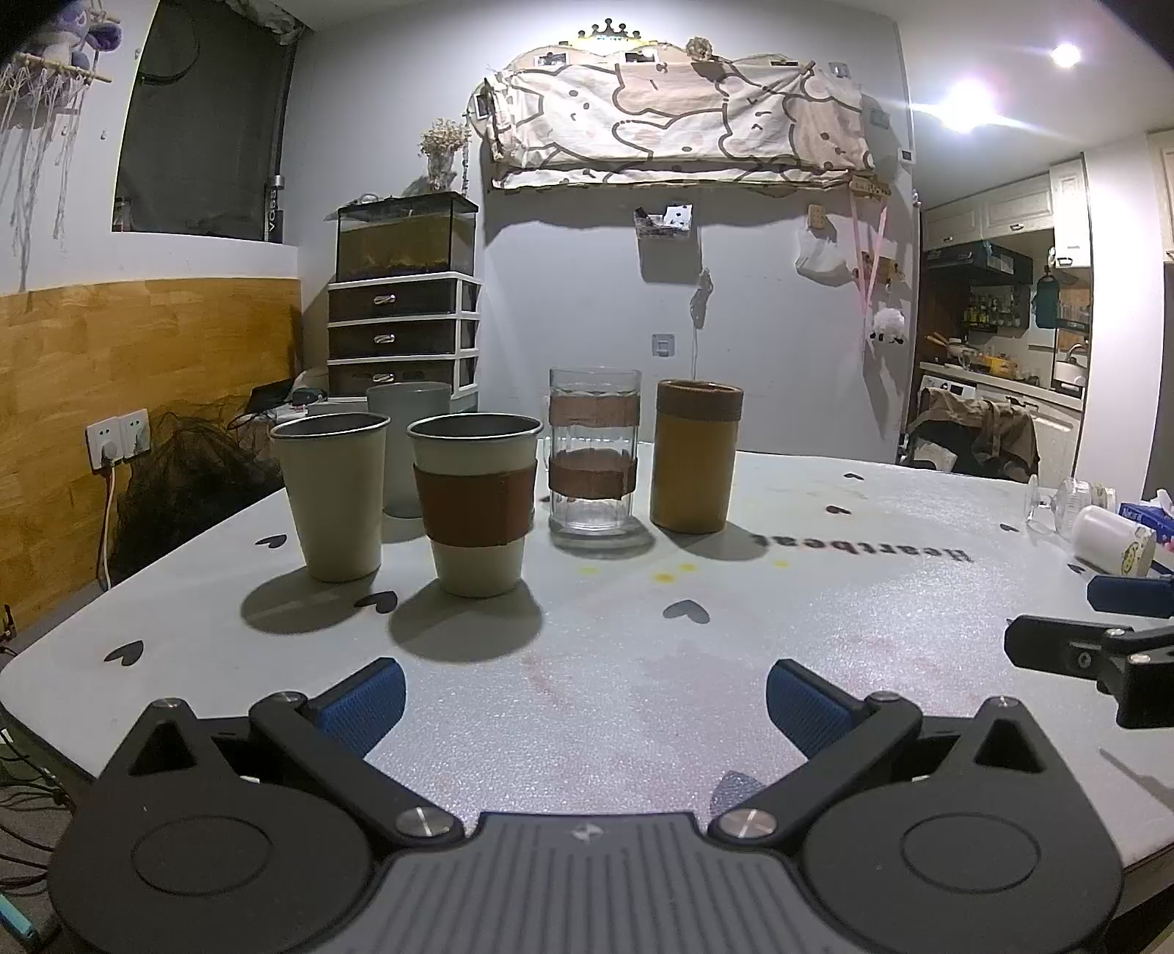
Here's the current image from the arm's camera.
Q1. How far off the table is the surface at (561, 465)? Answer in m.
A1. 0.051

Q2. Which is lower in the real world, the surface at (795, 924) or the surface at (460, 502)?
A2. surface at (460, 502)

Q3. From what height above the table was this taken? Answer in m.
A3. 0.162

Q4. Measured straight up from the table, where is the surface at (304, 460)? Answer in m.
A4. 0.088

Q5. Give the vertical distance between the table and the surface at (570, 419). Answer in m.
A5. 0.089

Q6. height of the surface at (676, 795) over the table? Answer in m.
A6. 0.000

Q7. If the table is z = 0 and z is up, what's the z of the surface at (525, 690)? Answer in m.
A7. 0.000

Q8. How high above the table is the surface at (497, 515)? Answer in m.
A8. 0.055

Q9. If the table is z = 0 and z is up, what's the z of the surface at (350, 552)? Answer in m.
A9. 0.021

